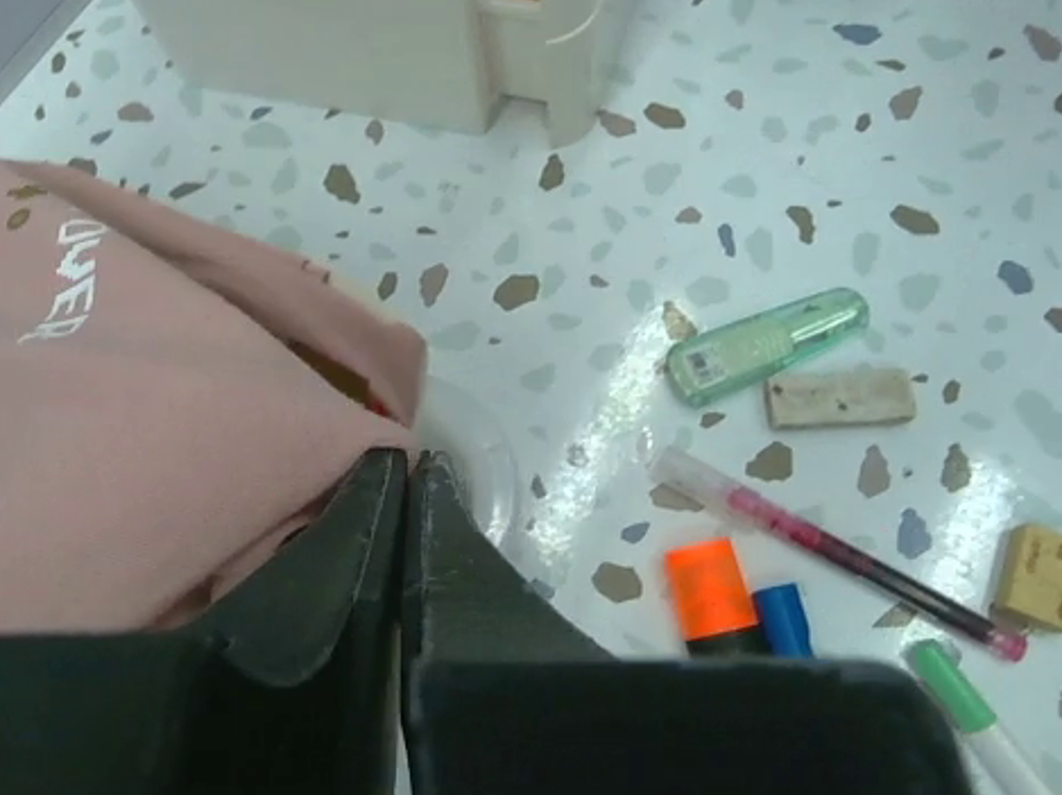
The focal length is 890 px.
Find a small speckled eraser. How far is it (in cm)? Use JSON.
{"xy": [1042, 576], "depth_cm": 31.1}
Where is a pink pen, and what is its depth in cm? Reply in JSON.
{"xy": [675, 467], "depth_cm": 34.6}
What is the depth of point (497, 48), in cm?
38.4
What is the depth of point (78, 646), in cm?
3.4
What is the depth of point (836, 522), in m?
0.338
